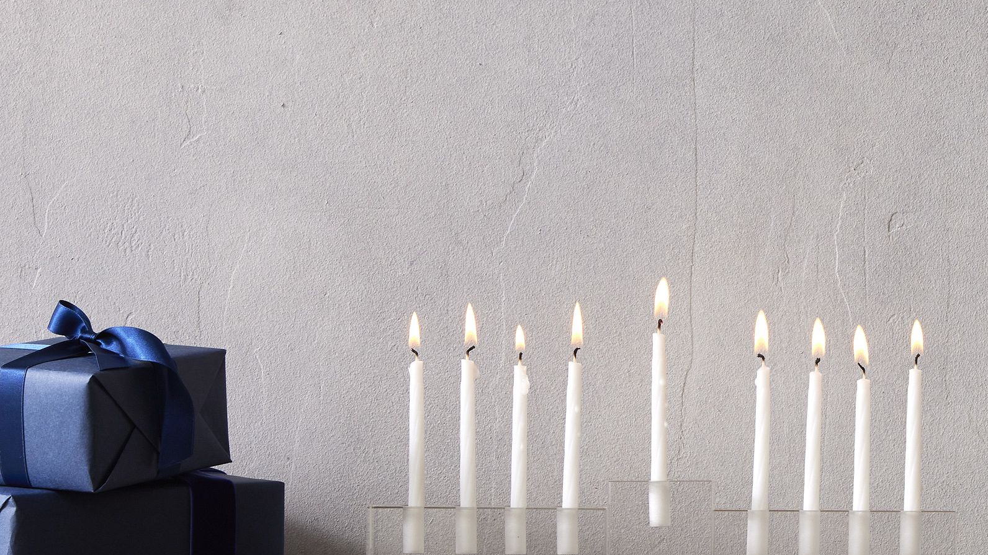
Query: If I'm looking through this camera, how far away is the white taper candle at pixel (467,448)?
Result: The z-distance from the camera to the white taper candle at pixel (467,448) is 0.878 m.
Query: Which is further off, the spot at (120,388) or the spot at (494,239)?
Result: Between the spot at (120,388) and the spot at (494,239), the object deeper in the scene is the spot at (494,239).
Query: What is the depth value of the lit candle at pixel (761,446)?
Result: Seen from the camera, the lit candle at pixel (761,446) lies at a depth of 0.879 m.
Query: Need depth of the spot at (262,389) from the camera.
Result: The spot at (262,389) appears at a camera distance of 1.006 m.
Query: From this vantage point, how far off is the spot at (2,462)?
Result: The image puts the spot at (2,462) at a depth of 0.847 m.
